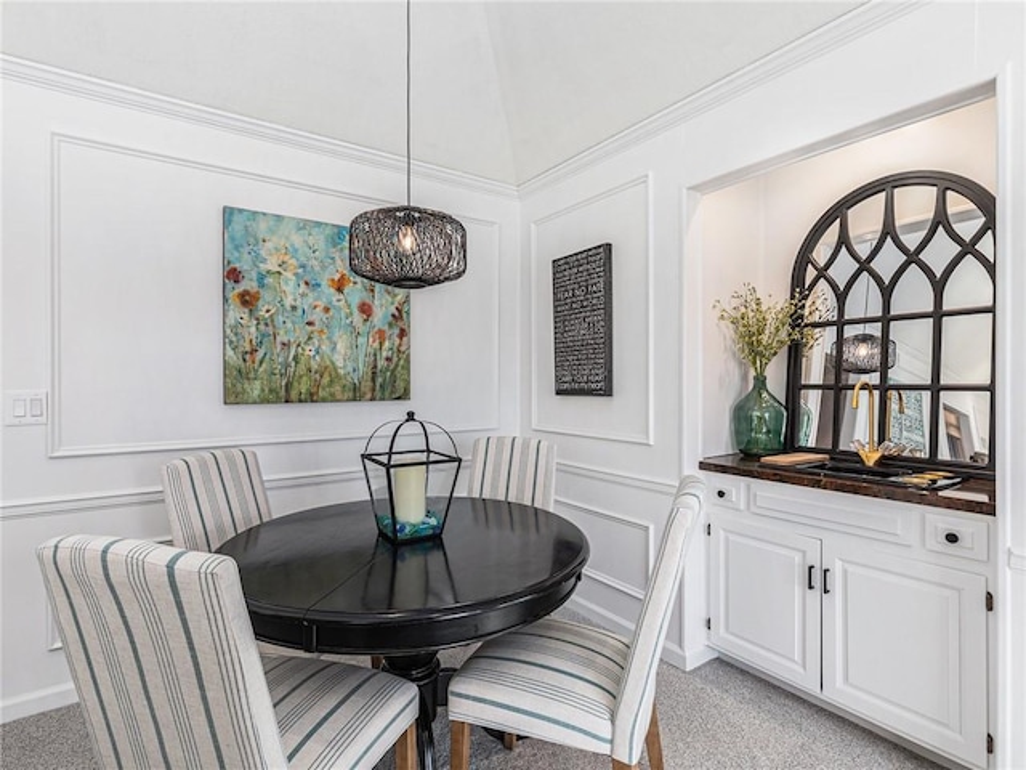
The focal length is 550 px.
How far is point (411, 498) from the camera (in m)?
1.863
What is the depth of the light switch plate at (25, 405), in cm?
228.5
